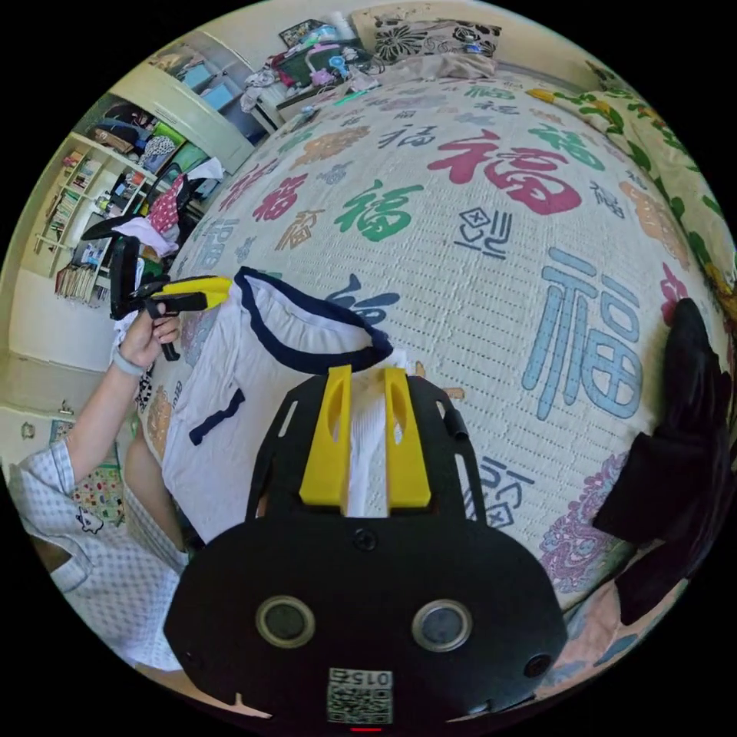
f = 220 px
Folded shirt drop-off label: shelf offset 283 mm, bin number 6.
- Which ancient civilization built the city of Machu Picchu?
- The Inca civilization built Machu Picchu.
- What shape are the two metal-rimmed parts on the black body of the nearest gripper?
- They are round.
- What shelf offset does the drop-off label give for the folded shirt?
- The shelf offset is 283 mm.
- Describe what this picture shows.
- A fisheye view of a bedroom shows a person working with hand-held grippers over a white shirt with navy trim, laid on a bed cover printed with colourful Chinese characters.
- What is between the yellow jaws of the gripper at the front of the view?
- White fabric is between the yellow jaws.
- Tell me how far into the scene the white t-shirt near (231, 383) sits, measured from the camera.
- approx. 26.3 centimeters
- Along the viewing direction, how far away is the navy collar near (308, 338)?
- approx. 21.9 centimeters
